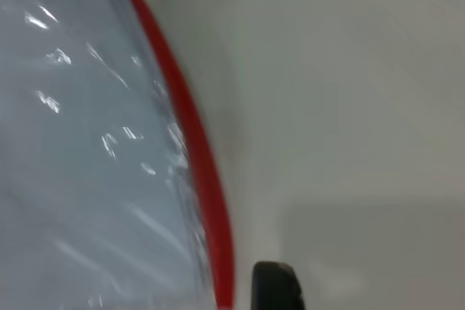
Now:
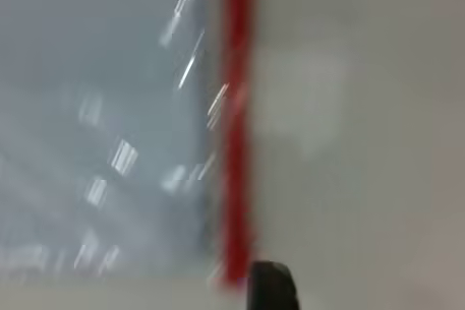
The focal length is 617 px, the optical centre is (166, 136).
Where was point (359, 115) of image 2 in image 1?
[371, 162]
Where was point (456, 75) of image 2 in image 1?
[432, 127]
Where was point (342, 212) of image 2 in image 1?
[372, 235]
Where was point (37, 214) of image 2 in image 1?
[147, 260]
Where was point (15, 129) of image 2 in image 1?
[130, 197]
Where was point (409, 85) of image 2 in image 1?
[401, 138]
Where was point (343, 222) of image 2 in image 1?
[375, 242]
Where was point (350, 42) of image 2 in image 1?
[355, 113]
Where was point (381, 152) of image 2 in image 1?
[392, 187]
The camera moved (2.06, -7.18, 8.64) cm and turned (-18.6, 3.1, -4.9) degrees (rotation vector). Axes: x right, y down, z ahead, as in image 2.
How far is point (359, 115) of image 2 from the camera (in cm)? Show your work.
In image 1: (371, 162)
Lens distortion: small
Without the rotation = (371, 162) rotated by (18.6, -3.1, 4.9) degrees = (347, -25)
Disparity in y = -25 − 115 = -140 px
Pixels from centre = -25 − 136 = -161 px
Depth = (focal length × move down − pixels from centre × move ahead) ÷ disparity = (617 × (-7.18) − (-161) × 8.64) ÷ (-140) = (-4430.06 − (-1391.04)) ÷ (-140) = -3039.02 ÷ (-140) = 21.7 cm
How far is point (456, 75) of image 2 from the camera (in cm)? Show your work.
In image 1: (432, 127)
Lens distortion: small
Without the rotation = (432, 127) rotated by (18.6, -3.1, 4.9) degrees = (415, -56)
Disparity in y = -56 − 75 = -131 px
Pixels from centre = -56 − 136 = -192 px
Depth = (focal length × move down − pixels from centre × move ahead) ÷ disparity = (617 × (-7.18) − (-192) × 8.64) ÷ (-131) = (-4430.06 − (-1658.88)) ÷ (-131) = -2771.18 ÷ (-131) = 21.2 cm
